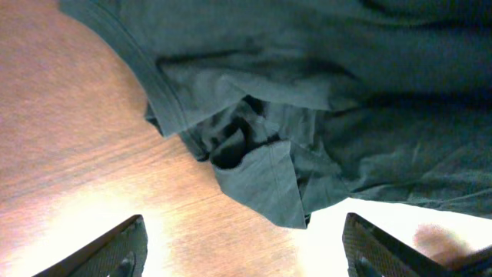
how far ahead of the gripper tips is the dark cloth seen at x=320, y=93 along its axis around 20.9 centimeters
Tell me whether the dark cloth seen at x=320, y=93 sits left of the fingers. no
